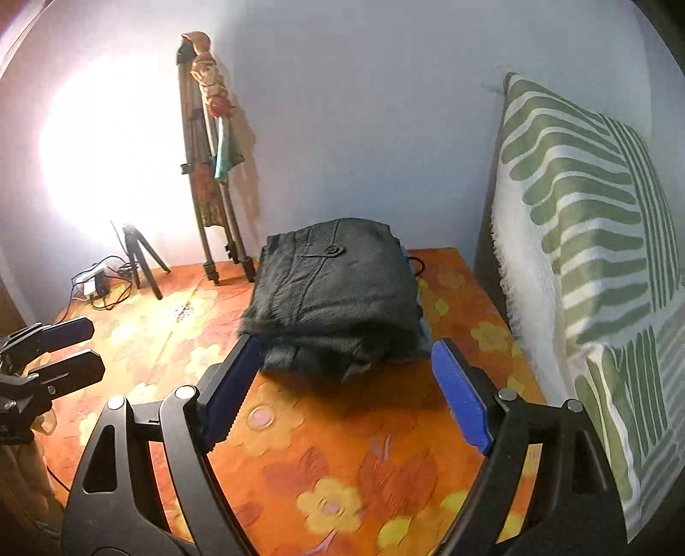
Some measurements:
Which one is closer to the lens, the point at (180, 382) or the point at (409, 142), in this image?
The nearer one is the point at (180, 382).
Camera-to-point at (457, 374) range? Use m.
0.09 m, roughly.
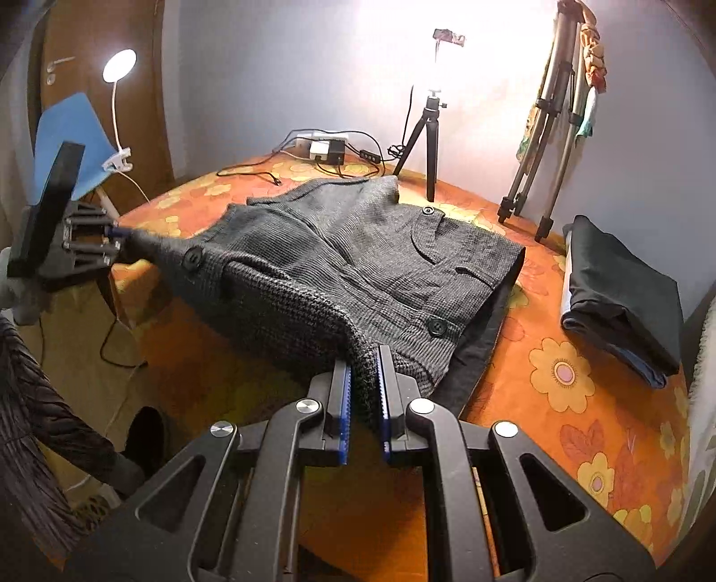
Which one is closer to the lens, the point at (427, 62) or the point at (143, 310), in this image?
The nearer one is the point at (143, 310).
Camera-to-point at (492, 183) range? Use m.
0.52 m, roughly.
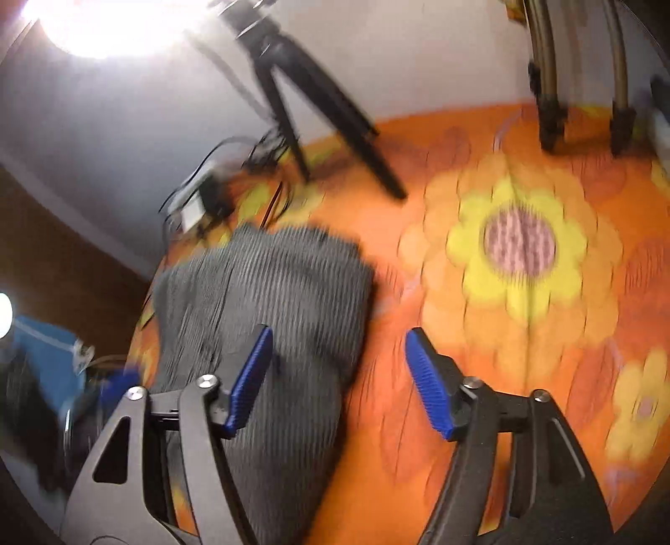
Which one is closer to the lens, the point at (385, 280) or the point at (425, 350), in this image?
The nearer one is the point at (425, 350).
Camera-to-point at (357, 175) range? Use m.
0.22 m, roughly.
